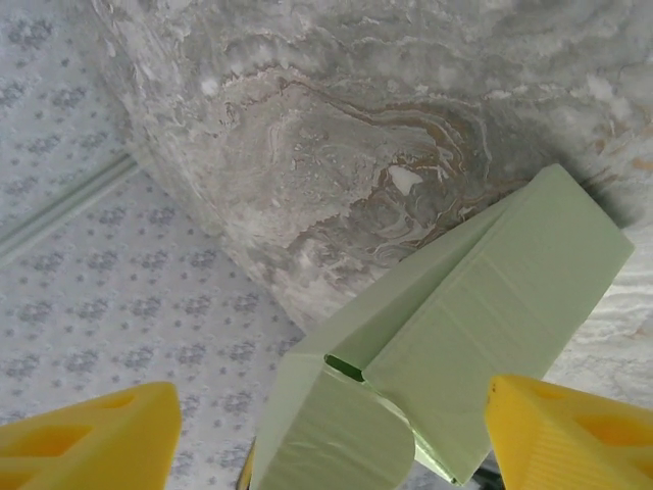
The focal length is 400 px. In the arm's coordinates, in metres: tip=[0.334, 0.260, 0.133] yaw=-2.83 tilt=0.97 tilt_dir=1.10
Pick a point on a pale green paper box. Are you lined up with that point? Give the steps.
Pale green paper box: at (490, 296)
Spot straight below the gripper: (576, 133)
Gap right in the image ~ 0.012 m (measured parallel to the ground, though from here the point appears left of the landing spot)
Gap up in the image ~ -0.021 m
Image right, in the arm's axes = (cos(yaw), sin(yaw)) = (cos(-2.83), sin(-2.83)) = (-0.952, -0.307)
Image up, in the arm's axes = (-sin(yaw), cos(yaw)) = (0.307, -0.952)
Move = gap right * image right + gap up * image up = 0.012 * (-0.952, -0.307) + (-0.021) * (0.307, -0.952) = (-0.018, 0.016) m
Goal = tip + move = (0.334, 0.260) + (-0.018, 0.016) = (0.316, 0.276) m
Distance to move = sqrt((-0.018)**2 + 0.016**2) = 0.024 m
Lined up (within 0.02 m)? 0.024 >= 0.02, so no
